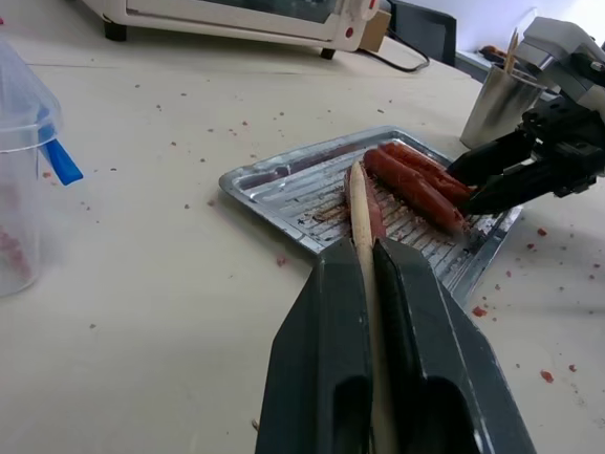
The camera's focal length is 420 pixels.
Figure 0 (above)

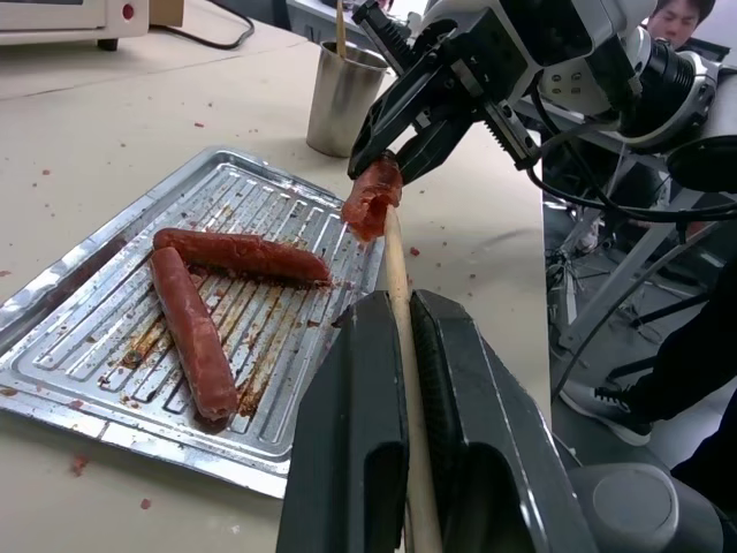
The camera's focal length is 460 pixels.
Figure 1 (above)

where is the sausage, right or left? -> left
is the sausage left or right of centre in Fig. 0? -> right
